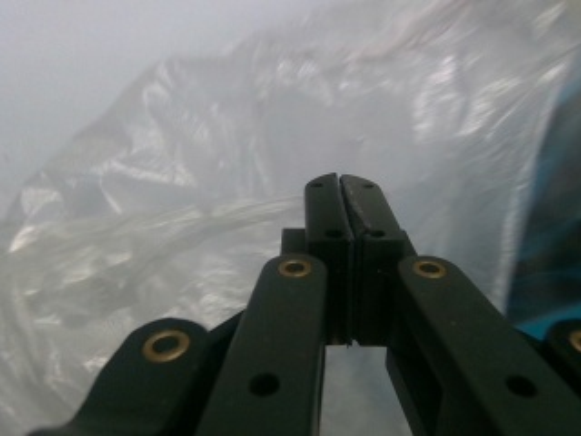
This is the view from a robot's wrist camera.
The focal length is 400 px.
Input: The spot at pixel <255, 340>: less than 9.2 cm from camera? True or false?
Output: True.
Input: From where this photo was taken, how far away is the spot at pixel <206, 175>? In cm, please.
Output: 18
Input: Calculate the distance from the spot at pixel <344, 258> to the spot at pixel <206, 175>. In cm, please.
Output: 11
Input: the depth at the spot at pixel <6, 93>? In cm, please.
Output: 17
Input: I need the depth offset of the spot at pixel <142, 40> relative to the spot at pixel <182, 418>, please. In cm, please.
Output: 15
Input: In this image, is the spot at pixel <344, 258> over 20 cm away from the camera? True or false?
Output: False.
